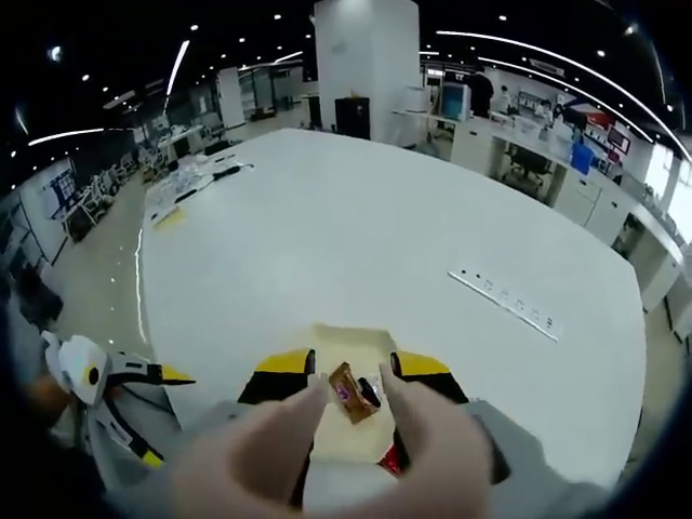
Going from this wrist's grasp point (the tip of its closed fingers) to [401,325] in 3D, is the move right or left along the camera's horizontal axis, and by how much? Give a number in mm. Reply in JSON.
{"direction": "right", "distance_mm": 71}

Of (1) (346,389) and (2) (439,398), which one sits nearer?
(2) (439,398)

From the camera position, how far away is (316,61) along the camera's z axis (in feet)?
7.553

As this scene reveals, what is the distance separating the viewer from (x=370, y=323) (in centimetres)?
36.3

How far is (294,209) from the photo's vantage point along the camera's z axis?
0.630 m

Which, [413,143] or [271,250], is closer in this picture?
[271,250]

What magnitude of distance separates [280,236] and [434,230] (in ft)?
1.233

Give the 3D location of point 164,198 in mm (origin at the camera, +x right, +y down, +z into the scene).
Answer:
(-866, -265, 783)

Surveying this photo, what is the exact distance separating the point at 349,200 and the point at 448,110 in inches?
78.17

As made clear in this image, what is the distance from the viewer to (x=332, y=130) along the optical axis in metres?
2.732

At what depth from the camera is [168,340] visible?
0.325 m

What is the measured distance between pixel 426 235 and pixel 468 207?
8.55 inches

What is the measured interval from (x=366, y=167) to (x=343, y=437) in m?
0.841

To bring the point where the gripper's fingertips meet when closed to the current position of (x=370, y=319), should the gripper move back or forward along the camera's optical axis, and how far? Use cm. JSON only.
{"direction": "forward", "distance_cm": 24.2}

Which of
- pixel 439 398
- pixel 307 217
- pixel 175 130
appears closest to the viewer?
pixel 439 398

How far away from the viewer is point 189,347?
1.054ft

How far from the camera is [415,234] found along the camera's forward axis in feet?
1.729

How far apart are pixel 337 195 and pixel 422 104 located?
6.839ft

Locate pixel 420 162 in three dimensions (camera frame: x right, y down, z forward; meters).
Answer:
(0.287, -0.386, 0.873)

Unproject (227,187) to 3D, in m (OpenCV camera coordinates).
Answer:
(-0.496, -0.273, 0.800)

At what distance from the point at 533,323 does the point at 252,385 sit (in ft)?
1.534

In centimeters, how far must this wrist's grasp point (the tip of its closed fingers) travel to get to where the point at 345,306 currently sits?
26.6

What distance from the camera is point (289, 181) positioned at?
776 millimetres

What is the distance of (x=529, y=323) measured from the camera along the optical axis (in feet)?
1.065

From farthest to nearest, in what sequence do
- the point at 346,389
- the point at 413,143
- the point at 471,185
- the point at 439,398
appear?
1. the point at 413,143
2. the point at 471,185
3. the point at 346,389
4. the point at 439,398

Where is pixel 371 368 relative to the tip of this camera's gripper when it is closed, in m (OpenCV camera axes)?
(0.018, 0.107, 0.174)

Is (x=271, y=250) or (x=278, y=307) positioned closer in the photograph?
(x=278, y=307)
